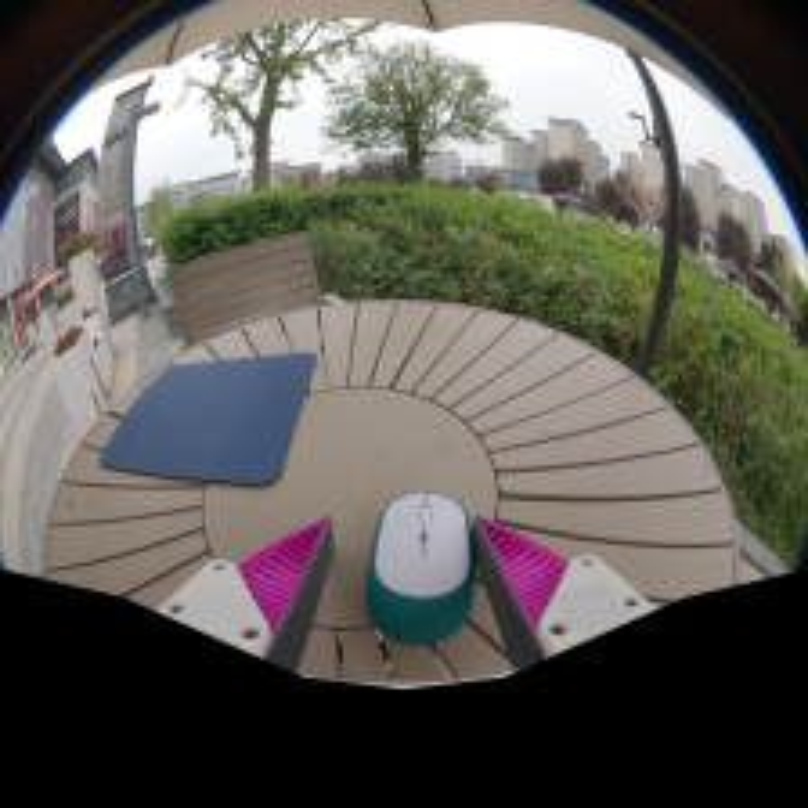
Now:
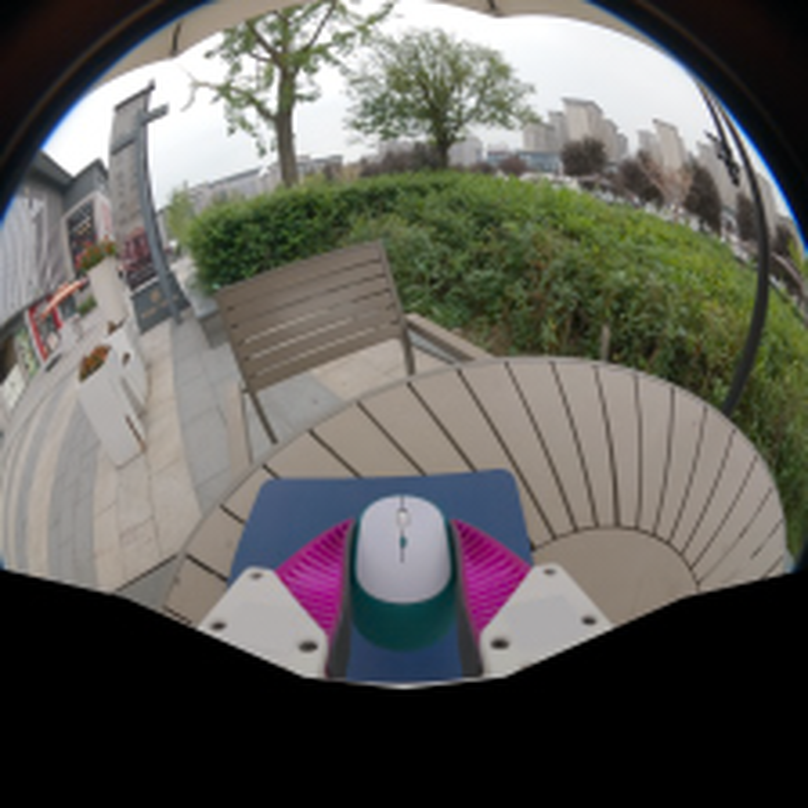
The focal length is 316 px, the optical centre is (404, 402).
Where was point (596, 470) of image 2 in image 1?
[393, 356]
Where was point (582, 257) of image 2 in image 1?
[517, 257]
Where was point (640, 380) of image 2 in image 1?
[482, 313]
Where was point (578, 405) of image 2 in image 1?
[403, 323]
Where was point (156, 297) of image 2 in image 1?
[128, 290]
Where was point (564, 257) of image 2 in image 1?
[497, 257]
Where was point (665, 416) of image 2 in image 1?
[496, 333]
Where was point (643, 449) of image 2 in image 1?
[453, 348]
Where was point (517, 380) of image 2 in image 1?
[361, 311]
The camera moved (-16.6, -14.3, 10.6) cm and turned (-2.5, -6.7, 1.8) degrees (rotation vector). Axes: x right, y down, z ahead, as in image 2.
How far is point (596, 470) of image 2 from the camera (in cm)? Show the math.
In image 1: (393, 356)
Lens distortion: too large to triangulate
Depth by eye: about 27.3 cm
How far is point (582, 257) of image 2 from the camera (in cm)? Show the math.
In image 1: (517, 257)
Lens distortion: too large to triangulate
Depth by eye: about 134.7 cm
